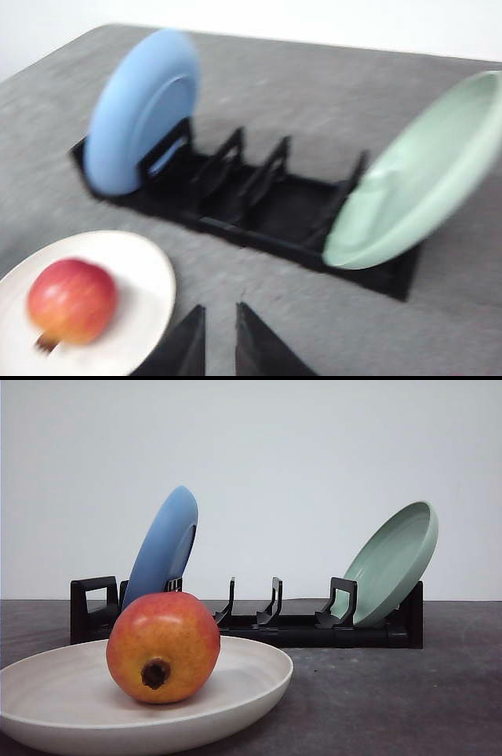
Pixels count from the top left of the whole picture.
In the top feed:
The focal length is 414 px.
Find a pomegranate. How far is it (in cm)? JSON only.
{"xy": [73, 302], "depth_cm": 36.3}
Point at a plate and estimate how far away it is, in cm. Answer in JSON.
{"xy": [143, 265], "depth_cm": 44.4}
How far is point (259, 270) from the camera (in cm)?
43.5
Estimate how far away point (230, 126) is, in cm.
63.8
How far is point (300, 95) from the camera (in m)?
0.67
